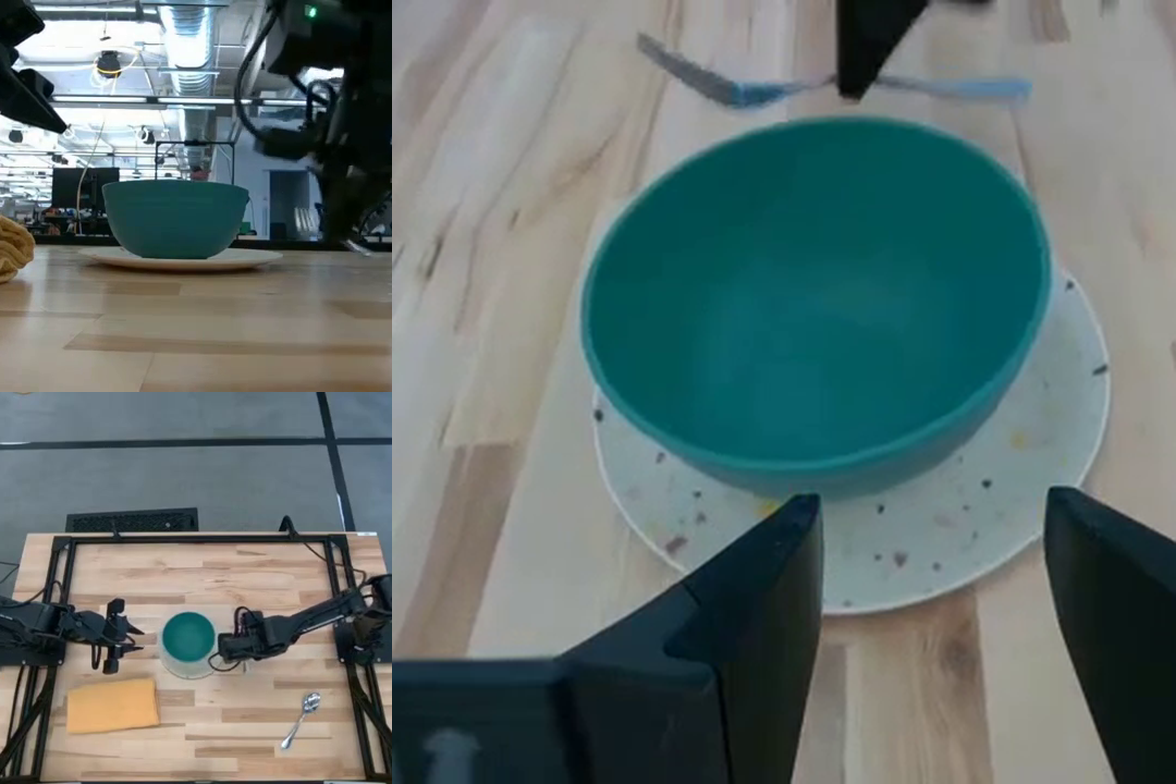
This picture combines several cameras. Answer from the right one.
the pale speckled plate at (x=1012, y=491) side relative to gripper (left/right) ... right
TCP approach offset of the pale speckled plate at (x=1012, y=491) (centimetres) ... 12.7
